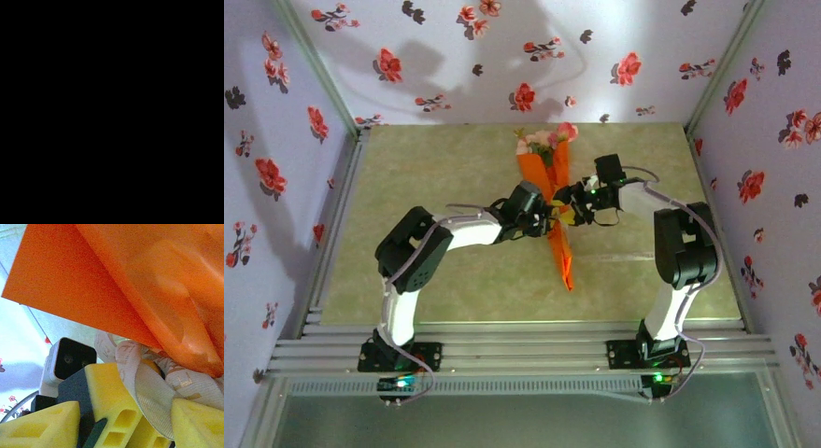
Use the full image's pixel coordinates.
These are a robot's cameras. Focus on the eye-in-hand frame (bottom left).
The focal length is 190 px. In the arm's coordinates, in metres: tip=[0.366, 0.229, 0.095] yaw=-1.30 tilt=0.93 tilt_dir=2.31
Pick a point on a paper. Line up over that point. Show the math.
Paper: pixel (160, 274)
Spot straight below the gripper: (125, 408)
Offset right in the image: about -0.010 m, ignoring height (the point only appears right of the landing spot because of the viewpoint)
Offset up in the image: about 0.058 m
Image right, in the arm's axes = (cos(yaw), sin(yaw)) = (cos(-1.30), sin(-1.30)) = (0.267, -0.964)
Image up, in the arm's axes = (-sin(yaw), cos(yaw)) = (0.964, 0.267)
Move = offset right * image right + offset up * image up = -0.010 * (0.267, -0.964) + 0.058 * (0.964, 0.267) = (0.053, 0.025) m
New position = tip + move = (0.366, 0.229) + (0.053, 0.025) = (0.419, 0.254) m
Distance to move = sqrt(0.053^2 + 0.025^2) = 0.059 m
Already lined up (within 0.02 m)? 0.059 >= 0.02, so no
